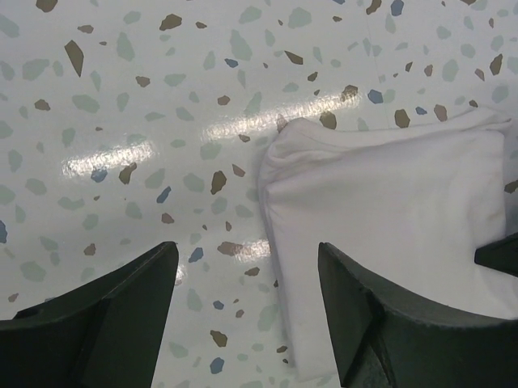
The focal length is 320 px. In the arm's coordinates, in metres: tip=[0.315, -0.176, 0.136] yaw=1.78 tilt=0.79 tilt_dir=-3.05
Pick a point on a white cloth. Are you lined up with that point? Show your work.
White cloth: at (407, 200)
Going straight down, the gripper lands at: (234, 216)
Offset right in the picture ≈ 0.157 m
Offset up in the picture ≈ 0.015 m
Picture right, in the arm's axes = (cos(yaw), sin(yaw)) = (cos(1.78), sin(1.78)) = (-0.208, 0.978)
Picture up, in the arm's axes = (-sin(yaw), cos(yaw)) = (-0.978, -0.208)
Move = offset right × picture right + offset up × picture up = 0.157 × (-0.208, 0.978) + 0.015 × (-0.978, -0.208) = (-0.047, 0.150) m
New position = tip + move = (0.315, -0.176) + (-0.047, 0.150) = (0.268, -0.026) m
Distance to move = √((-0.047)² + 0.150²) = 0.157 m
Lined up (within 0.02 m)? 0.157 ≥ 0.02, so no
